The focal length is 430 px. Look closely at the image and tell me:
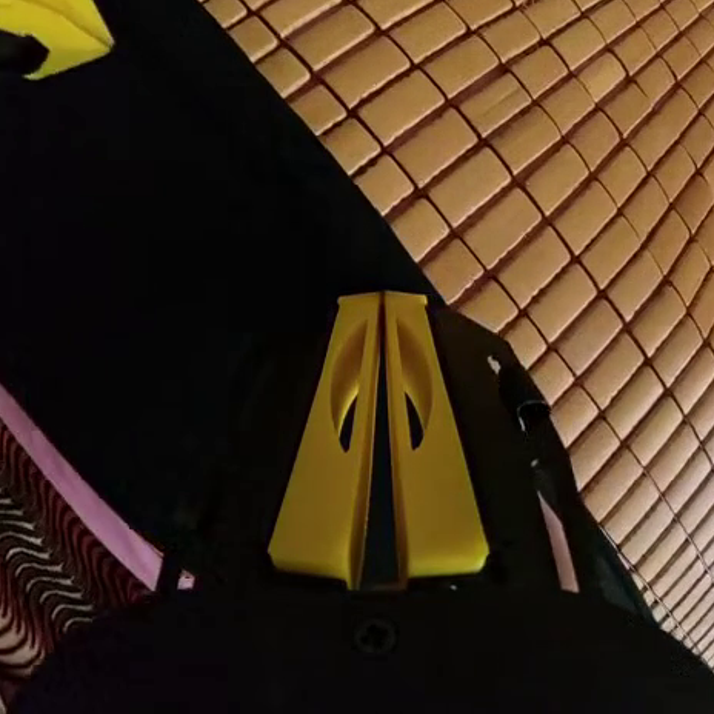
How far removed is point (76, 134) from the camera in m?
0.151

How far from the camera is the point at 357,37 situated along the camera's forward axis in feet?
0.551

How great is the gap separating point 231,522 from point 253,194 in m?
0.133

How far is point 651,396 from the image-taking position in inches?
8.14

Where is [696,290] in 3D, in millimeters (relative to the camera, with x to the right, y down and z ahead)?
(202, -34, 205)

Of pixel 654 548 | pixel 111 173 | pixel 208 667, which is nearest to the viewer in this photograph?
pixel 208 667

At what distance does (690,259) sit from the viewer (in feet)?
0.666

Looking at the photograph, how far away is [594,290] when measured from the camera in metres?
0.197

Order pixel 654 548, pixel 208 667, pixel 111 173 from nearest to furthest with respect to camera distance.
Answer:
pixel 208 667 → pixel 111 173 → pixel 654 548

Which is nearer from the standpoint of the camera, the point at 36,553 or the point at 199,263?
the point at 199,263

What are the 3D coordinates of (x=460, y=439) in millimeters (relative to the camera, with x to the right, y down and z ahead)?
(19, 16, 78)

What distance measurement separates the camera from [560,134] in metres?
0.185

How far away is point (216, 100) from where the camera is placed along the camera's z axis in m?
0.154

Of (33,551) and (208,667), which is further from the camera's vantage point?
(33,551)

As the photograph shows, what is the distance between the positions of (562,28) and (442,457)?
0.818 ft

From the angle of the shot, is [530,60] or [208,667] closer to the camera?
[208,667]

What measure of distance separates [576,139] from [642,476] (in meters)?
0.193

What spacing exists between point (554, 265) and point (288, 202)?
13.0cm

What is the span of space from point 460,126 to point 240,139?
0.102 meters

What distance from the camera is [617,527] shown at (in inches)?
8.43

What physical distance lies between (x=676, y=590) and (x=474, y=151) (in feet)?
1.047

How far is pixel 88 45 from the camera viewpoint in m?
0.142

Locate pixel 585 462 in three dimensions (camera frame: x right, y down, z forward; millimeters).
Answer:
(120, 59, 207)
